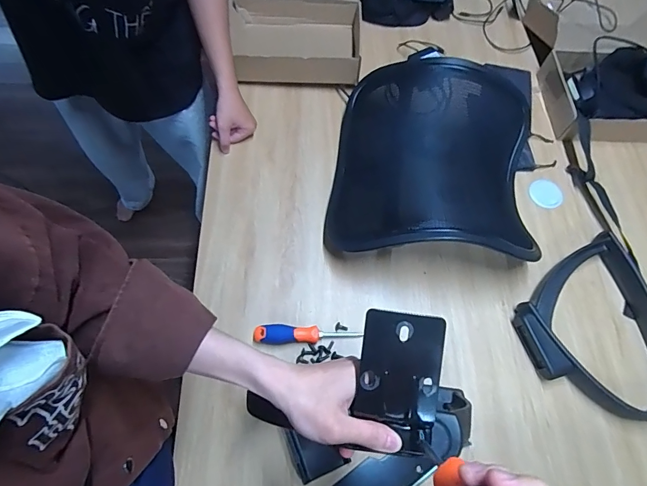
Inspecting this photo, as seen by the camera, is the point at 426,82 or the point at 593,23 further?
the point at 593,23

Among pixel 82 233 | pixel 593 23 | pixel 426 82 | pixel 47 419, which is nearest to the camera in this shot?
pixel 47 419

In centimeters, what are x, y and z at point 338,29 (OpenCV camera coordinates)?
(3.8, -55.2, 99.7)

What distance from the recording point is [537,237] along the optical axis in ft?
2.534

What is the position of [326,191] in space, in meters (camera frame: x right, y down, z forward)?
(0.005, -0.106, 0.790)

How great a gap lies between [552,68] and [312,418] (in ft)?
3.214

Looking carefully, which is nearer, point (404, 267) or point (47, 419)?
point (47, 419)

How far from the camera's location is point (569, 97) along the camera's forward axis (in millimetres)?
851

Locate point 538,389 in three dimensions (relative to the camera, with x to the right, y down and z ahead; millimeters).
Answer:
(360, 244, 643)

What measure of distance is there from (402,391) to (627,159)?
0.851 m

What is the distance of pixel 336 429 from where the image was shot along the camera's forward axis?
1.082 ft

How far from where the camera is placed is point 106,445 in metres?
0.392

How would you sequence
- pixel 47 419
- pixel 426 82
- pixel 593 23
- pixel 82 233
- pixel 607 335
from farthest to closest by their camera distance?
pixel 593 23 → pixel 426 82 → pixel 607 335 → pixel 82 233 → pixel 47 419

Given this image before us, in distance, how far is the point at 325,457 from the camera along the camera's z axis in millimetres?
592

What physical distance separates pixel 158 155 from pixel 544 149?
56.92 inches

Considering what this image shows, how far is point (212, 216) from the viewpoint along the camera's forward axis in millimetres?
777

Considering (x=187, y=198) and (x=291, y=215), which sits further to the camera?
(x=187, y=198)

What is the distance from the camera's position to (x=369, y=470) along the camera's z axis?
22.66 inches

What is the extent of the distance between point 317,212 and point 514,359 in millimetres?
441

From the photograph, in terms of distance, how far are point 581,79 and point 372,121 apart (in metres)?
0.518

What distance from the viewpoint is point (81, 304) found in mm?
348

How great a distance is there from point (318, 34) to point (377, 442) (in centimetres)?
98.7

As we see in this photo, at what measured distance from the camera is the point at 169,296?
1.227 feet
